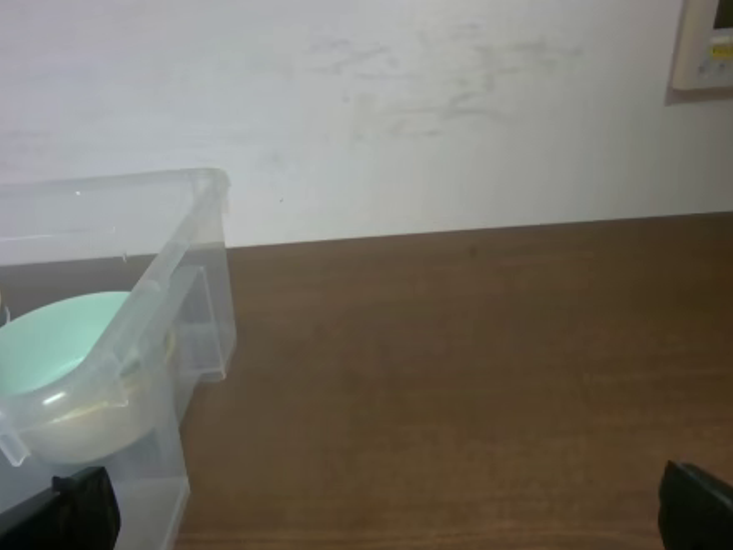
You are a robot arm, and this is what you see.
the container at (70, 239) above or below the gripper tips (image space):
Above.
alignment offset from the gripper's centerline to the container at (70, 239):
Left: 241 mm, down: 62 mm.
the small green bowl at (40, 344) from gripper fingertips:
348 mm.
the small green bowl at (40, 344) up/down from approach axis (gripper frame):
Down: 107 mm.
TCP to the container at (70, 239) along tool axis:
329 mm.
